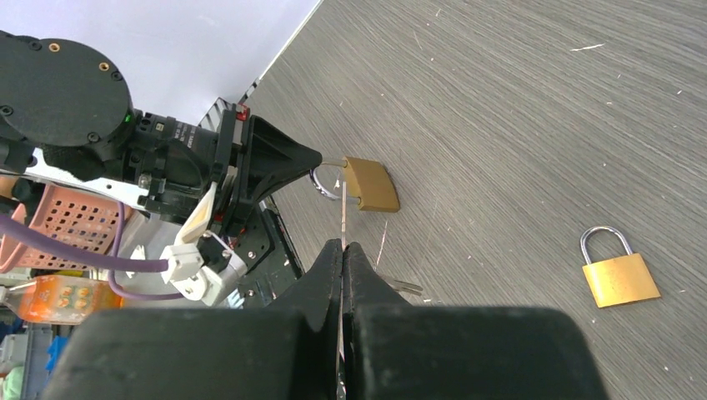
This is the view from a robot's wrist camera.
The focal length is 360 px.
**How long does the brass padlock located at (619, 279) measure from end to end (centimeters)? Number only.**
5.9

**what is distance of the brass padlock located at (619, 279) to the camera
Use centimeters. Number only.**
24.7

